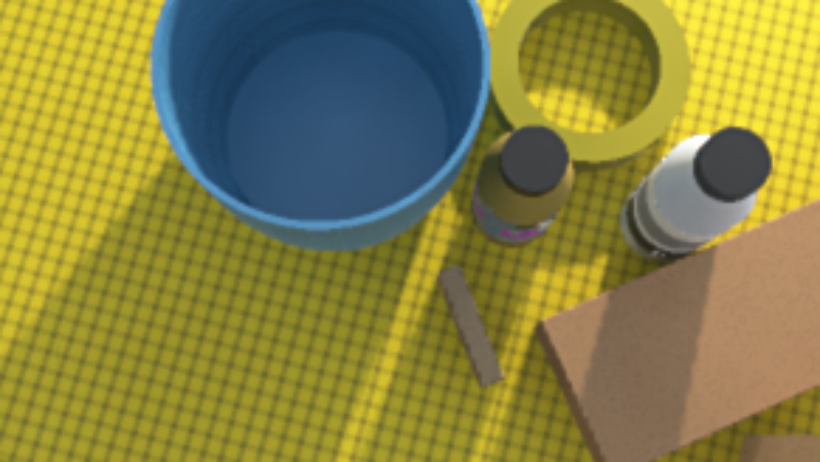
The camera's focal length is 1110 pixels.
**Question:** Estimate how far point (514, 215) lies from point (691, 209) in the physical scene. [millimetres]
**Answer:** 80 millimetres

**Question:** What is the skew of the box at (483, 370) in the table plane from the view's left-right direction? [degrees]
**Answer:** 69°

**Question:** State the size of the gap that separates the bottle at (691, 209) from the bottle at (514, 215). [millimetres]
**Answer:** 37 millimetres

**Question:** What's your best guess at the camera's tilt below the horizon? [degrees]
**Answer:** 80°

